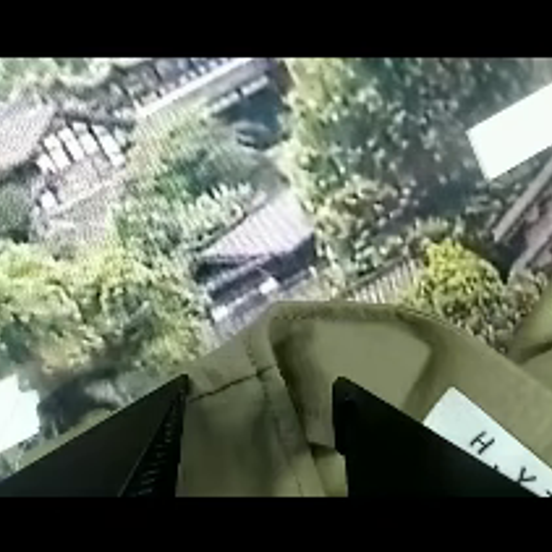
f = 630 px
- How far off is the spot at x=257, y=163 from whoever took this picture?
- 13.0 cm.
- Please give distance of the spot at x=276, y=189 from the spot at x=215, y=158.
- 1.4 cm.
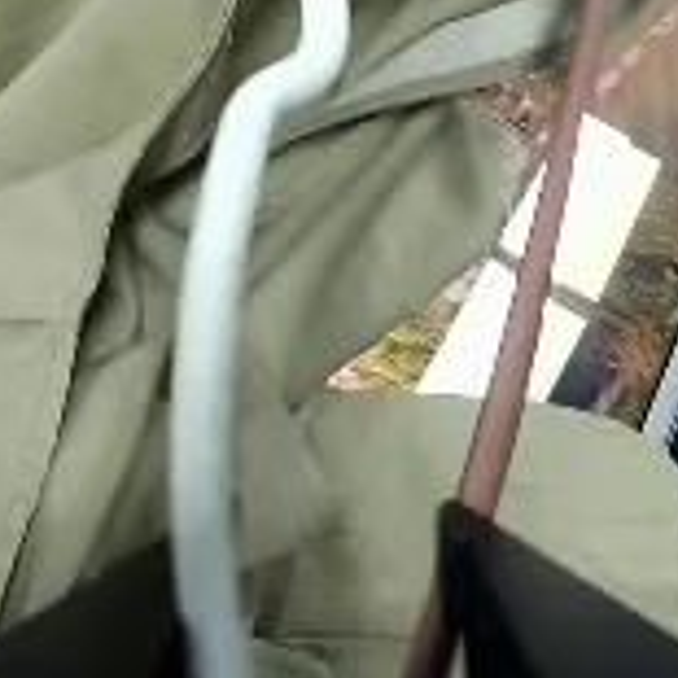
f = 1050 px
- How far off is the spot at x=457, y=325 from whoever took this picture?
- 34.5 cm.
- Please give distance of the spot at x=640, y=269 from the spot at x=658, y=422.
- 5.5 cm.
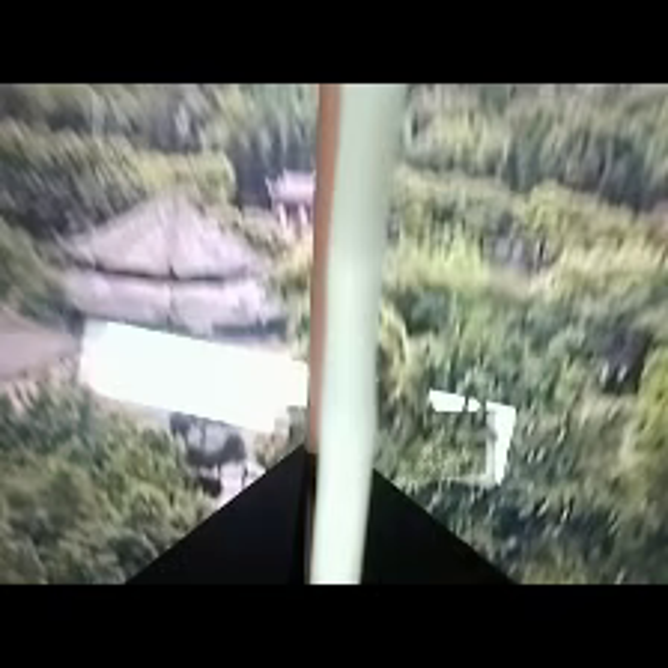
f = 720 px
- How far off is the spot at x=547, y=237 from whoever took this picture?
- 19.9 cm.
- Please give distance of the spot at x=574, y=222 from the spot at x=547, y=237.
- 0.8 cm.
